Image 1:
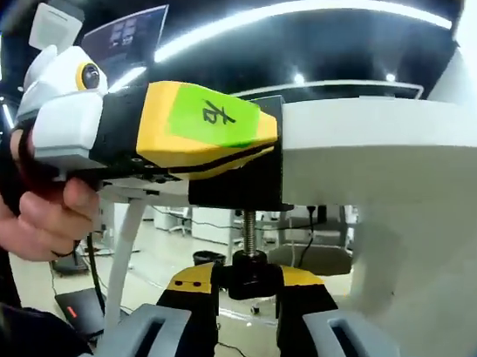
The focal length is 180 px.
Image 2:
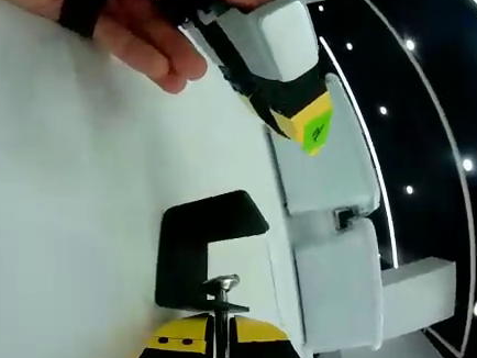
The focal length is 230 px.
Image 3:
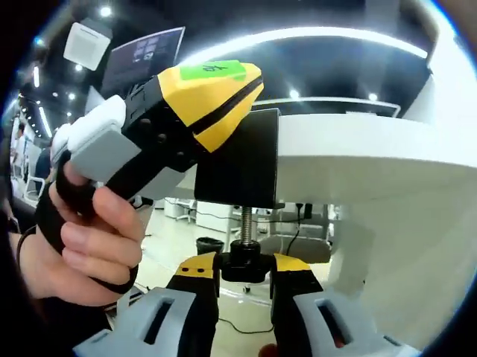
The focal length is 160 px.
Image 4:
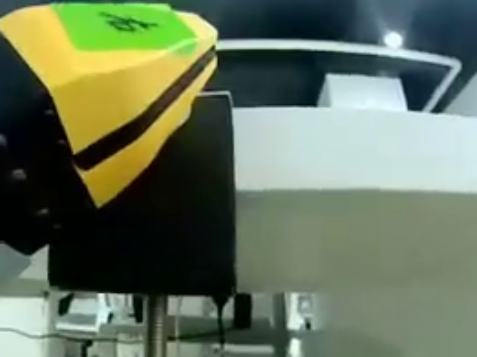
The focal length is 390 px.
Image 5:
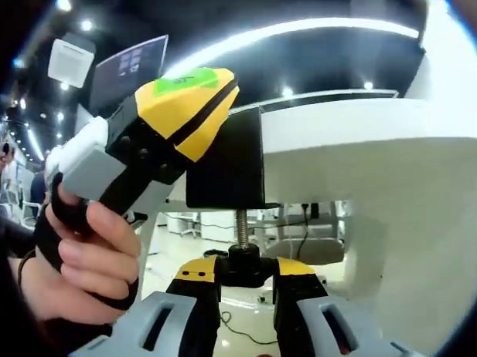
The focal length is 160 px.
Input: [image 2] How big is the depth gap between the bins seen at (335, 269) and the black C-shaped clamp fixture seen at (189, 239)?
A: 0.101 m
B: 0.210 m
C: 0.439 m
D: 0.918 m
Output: C
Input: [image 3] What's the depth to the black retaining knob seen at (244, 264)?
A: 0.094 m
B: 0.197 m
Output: A
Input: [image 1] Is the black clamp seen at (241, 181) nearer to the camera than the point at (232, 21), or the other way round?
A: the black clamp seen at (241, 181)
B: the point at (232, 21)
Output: A
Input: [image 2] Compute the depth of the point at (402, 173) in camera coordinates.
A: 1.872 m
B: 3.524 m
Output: B
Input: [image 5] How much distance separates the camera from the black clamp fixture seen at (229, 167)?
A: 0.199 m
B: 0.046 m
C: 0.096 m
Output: C
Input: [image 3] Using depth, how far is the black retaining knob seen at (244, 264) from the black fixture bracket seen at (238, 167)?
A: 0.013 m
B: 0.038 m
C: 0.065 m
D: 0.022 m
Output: C
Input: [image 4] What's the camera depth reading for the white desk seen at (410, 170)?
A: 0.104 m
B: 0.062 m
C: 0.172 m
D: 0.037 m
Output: A
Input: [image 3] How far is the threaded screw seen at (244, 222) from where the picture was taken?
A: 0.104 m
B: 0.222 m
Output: A
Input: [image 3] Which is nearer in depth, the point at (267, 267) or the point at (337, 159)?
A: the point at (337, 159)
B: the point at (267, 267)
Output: A
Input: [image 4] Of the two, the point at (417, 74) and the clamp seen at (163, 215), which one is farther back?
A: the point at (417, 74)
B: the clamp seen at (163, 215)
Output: A
